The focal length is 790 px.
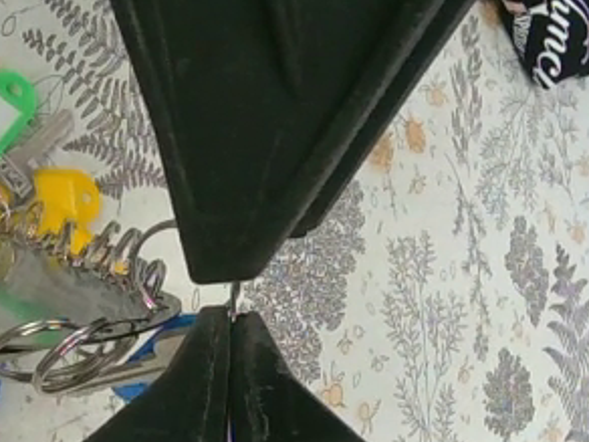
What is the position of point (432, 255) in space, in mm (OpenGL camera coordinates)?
(80, -20, -468)

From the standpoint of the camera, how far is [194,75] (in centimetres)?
11.8

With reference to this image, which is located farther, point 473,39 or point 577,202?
point 577,202

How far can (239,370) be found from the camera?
10.9 centimetres

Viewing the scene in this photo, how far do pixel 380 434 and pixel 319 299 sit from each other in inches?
3.23

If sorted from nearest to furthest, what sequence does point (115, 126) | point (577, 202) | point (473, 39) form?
point (115, 126) < point (473, 39) < point (577, 202)

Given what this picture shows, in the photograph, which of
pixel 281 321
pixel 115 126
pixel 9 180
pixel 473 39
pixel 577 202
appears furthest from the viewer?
pixel 577 202

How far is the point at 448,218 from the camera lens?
1.591 ft

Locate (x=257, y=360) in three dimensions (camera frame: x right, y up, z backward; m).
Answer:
(-0.005, -0.020, -0.112)

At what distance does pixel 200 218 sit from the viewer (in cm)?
12.6

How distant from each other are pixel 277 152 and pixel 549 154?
1.668 ft

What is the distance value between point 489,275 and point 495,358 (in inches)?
2.04

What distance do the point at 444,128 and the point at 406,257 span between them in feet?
0.306

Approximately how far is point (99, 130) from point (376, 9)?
0.221m

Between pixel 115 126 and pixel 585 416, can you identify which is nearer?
pixel 115 126

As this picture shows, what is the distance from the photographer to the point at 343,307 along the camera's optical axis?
0.406 m

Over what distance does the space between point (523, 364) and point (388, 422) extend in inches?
5.80

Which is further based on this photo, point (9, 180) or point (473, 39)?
point (473, 39)

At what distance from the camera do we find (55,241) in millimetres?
284

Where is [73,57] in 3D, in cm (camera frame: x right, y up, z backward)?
(-8.7, 6.4, -30.7)

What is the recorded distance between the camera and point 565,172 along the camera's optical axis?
607mm

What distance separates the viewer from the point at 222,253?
127 millimetres

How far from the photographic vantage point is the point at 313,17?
0.366 ft
